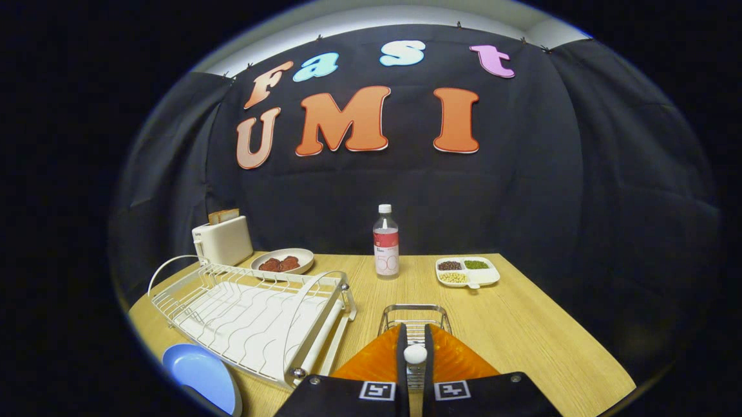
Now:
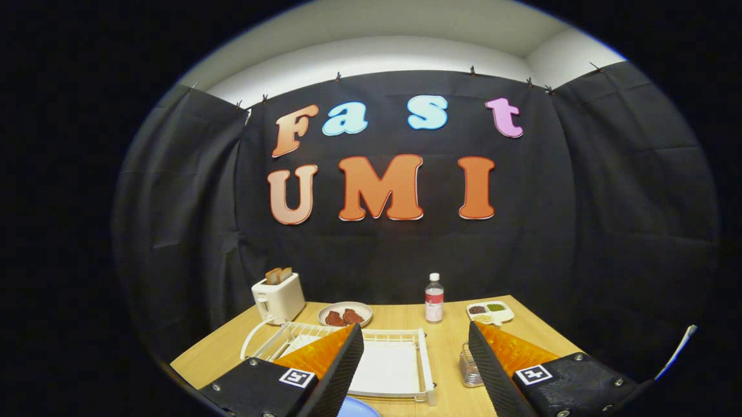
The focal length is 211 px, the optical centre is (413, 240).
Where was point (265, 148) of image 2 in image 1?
[240, 104]
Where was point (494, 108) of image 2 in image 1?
[480, 51]
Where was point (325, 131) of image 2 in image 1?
[295, 79]
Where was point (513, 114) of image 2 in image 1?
[503, 59]
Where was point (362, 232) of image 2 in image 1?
[320, 169]
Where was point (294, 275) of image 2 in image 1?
[240, 217]
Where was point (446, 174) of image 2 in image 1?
[418, 104]
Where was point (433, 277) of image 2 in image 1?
[383, 208]
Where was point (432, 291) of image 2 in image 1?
[381, 229]
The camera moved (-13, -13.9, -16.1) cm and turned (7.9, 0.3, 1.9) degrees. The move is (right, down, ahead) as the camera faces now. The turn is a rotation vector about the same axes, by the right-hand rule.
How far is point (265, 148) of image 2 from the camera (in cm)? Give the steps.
Same point in image 1: (240, 104)
Lens distortion: too large to triangulate
Depth by eye ≈ 76.7 cm
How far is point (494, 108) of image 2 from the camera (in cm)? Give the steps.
Same point in image 1: (480, 51)
Lens distortion: too large to triangulate
Depth by eye ≈ 73.8 cm
